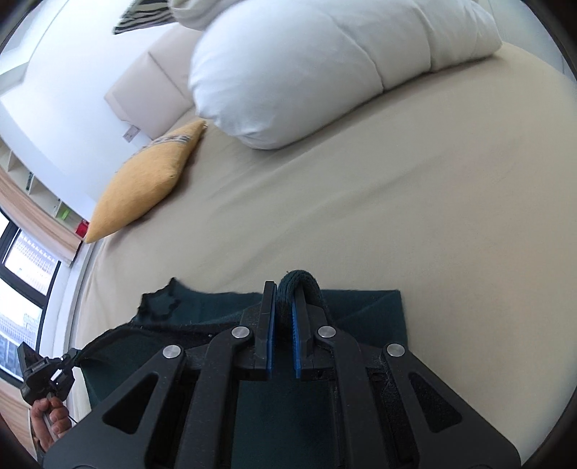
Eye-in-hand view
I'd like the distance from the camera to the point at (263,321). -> 8.6 cm.
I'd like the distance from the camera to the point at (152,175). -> 49.5 cm.
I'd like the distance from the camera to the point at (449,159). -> 18.0 cm.
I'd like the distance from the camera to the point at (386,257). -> 17.3 cm.
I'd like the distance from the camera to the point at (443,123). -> 20.1 cm.
